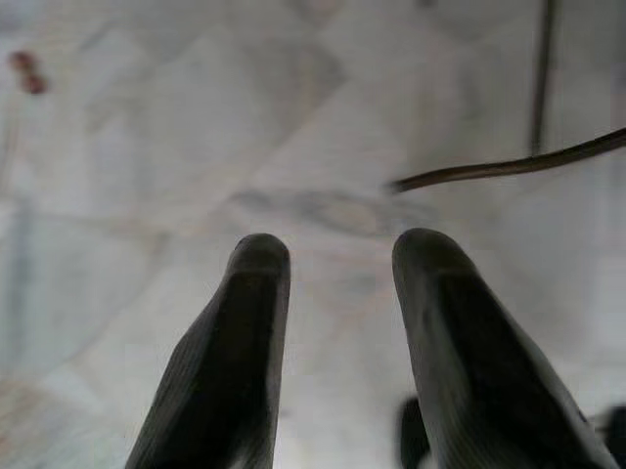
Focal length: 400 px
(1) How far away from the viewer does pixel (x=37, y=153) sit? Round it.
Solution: ~82cm.
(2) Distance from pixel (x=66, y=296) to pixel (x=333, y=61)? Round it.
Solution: ~69cm.
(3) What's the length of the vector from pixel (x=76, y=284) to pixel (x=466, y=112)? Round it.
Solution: ~82cm.
